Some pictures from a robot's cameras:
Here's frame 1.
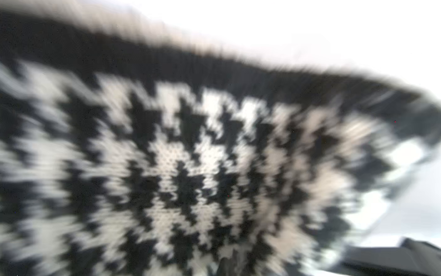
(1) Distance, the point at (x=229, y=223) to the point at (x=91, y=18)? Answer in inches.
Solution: 4.5in
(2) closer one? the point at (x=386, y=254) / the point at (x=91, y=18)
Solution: The point at (x=91, y=18)
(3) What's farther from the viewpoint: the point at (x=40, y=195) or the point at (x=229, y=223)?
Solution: The point at (x=229, y=223)
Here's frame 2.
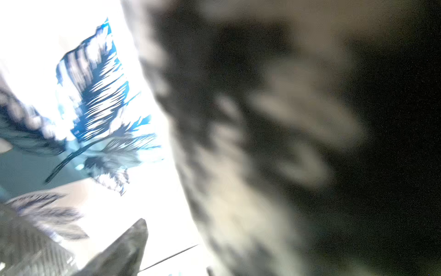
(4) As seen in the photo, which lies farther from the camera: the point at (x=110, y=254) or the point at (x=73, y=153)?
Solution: The point at (x=73, y=153)
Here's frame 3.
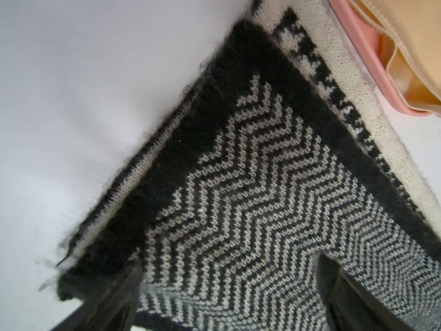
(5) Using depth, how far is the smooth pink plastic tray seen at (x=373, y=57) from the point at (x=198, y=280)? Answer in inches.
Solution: 7.4in
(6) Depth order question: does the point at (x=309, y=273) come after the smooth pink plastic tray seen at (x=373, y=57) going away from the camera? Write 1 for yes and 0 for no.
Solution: 1
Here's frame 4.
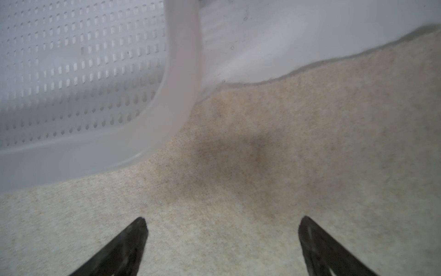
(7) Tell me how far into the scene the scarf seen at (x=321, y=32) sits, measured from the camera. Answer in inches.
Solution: 6.3in
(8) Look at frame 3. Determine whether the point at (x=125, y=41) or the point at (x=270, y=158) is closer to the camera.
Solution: The point at (x=125, y=41)
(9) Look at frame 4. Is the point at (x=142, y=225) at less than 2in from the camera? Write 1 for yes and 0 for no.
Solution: 0
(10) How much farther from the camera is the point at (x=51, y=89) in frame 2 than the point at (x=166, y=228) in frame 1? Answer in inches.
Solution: 3.5in
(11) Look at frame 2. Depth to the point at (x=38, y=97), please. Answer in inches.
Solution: 7.7in
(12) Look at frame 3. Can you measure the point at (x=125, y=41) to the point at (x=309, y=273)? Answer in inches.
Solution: 8.0in
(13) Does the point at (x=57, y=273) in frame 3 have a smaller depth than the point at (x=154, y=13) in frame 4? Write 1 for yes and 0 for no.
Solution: 1
